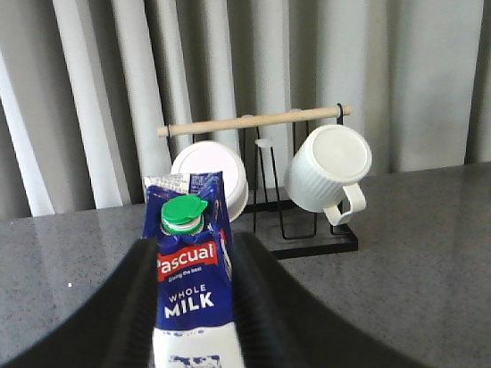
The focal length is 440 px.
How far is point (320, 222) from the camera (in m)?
0.61
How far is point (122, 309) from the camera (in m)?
0.08
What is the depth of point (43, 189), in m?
0.71
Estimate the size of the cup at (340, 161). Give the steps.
True span ≈ 11.2 cm
Opposite edges: (313, 211), (357, 132)
Span in pixels = √((357 − 313)² + (211 − 132)²) = 90 px
